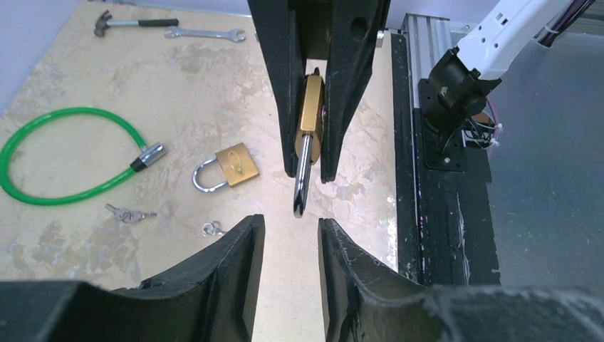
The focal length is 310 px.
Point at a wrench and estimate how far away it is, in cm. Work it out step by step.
Pixel: (174, 32)
Opposite edges: (164, 32), (238, 35)
Span in pixels = √((238 − 164)² + (35 − 32)²) = 74 px
Physical span ≈ 15.6 cm
Depth = focal length × physical span / span in pixels = 310 × 15.6 / 74 = 65.4 cm
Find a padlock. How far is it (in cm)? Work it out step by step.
Pixel: (233, 158)
Opposite edges: (193, 182), (251, 158)
Span in pixels = √((251 − 193)² + (182 − 158)²) = 63 px
Physical span ≈ 10.2 cm
Depth = focal length × physical span / span in pixels = 310 × 10.2 / 63 = 50.2 cm
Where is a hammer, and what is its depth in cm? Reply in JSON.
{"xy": [103, 24], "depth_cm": 64.3}
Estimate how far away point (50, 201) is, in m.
0.466
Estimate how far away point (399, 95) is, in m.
0.600
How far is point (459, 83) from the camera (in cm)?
43.6
